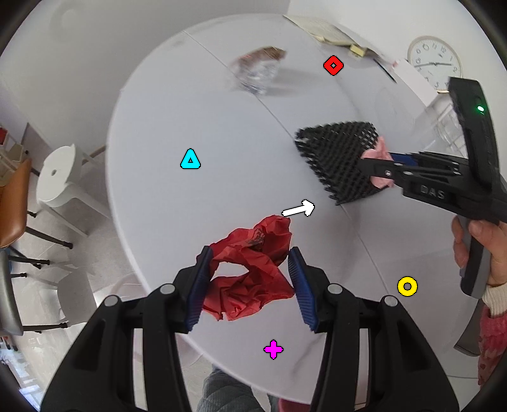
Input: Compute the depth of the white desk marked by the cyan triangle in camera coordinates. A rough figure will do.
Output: 22 centimeters
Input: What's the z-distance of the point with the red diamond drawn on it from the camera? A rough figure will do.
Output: 36 centimeters
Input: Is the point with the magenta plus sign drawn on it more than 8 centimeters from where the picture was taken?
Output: Yep
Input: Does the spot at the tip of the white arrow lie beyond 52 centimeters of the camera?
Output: Nope
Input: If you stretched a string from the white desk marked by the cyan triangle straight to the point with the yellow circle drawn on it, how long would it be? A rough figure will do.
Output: 35 centimeters
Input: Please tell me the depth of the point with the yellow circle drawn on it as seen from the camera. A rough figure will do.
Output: 20 centimeters
